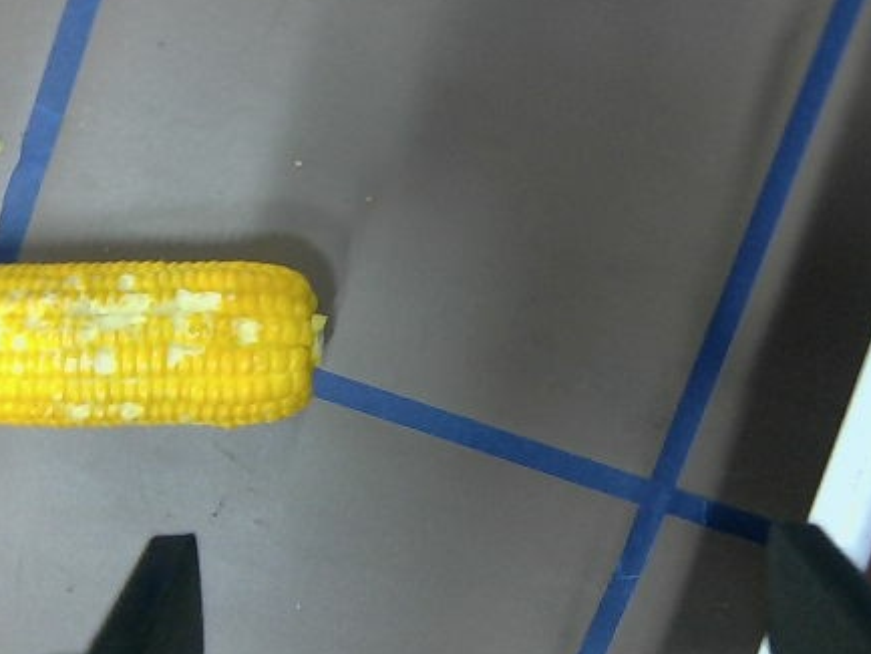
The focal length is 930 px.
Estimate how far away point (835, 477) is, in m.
0.185
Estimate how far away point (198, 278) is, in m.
0.283
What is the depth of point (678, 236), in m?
0.325
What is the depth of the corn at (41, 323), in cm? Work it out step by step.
Actual size ~ 4.8 cm
Edge pixels: (41, 264), (41, 425)
Size in pixels = 425 - 264 = 161 px
Distance = focal length * actual size / size in pixels = 930 * 4.8 / 161 = 27.7 cm
